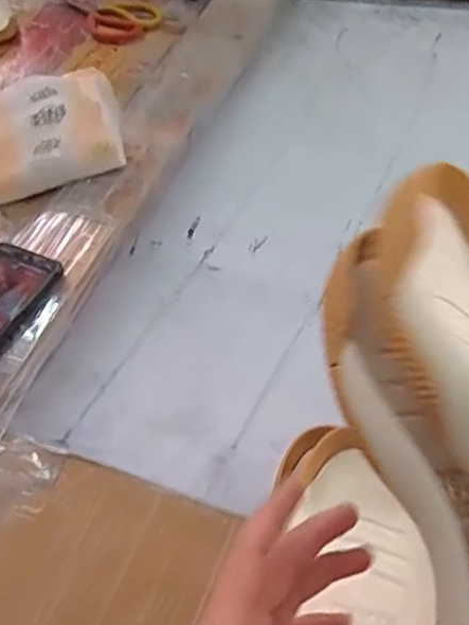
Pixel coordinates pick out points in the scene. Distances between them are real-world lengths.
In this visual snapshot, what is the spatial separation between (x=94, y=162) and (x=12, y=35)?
1.323 ft

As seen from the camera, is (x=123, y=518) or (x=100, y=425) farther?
(x=100, y=425)

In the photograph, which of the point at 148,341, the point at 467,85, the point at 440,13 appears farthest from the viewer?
the point at 440,13

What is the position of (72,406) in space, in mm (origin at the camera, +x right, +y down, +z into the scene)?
(-142, 82, 534)

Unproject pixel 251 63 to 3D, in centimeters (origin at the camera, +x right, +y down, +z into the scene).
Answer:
(2.2, -33.5, 85.0)

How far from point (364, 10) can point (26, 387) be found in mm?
773

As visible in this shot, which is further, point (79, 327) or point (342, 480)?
point (79, 327)

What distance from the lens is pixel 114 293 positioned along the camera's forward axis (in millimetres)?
625

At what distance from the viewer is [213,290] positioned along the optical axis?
2.027ft

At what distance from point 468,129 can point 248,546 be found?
624 mm

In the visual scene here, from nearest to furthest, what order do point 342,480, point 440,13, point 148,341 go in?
point 342,480 → point 148,341 → point 440,13

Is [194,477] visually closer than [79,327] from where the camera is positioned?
Yes

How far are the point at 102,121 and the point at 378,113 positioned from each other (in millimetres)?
338

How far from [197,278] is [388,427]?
1.326 feet

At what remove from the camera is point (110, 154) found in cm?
64.1

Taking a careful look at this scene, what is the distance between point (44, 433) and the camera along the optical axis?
0.51m

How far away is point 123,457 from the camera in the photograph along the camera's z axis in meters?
0.51

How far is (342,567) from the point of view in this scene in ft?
0.94

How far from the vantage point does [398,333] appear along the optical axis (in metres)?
0.23

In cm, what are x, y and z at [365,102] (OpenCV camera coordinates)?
(16.1, -25.8, 78.2)

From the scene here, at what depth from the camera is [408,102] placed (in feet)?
2.53

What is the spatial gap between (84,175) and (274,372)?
292 mm

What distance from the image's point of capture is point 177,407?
53.3cm
